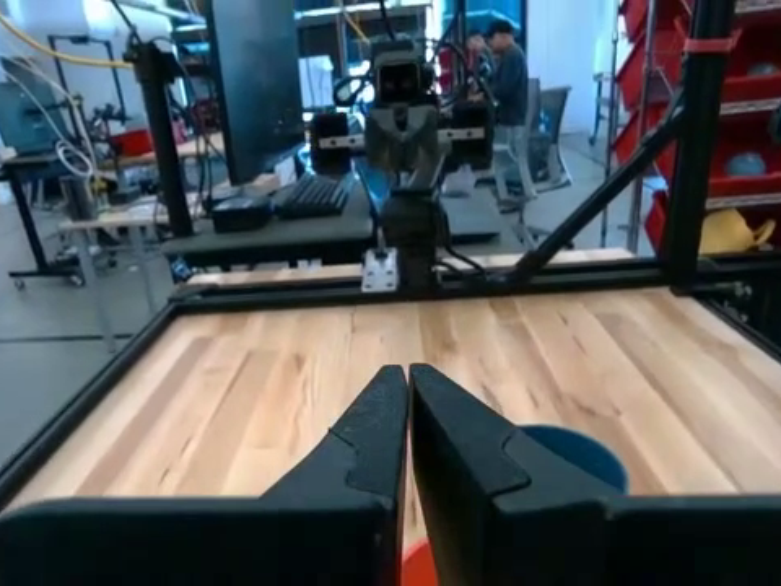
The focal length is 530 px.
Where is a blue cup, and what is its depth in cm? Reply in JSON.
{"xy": [575, 446], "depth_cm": 30.8}
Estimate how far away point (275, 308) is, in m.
0.788
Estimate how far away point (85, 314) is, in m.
3.443
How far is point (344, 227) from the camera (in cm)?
113.9
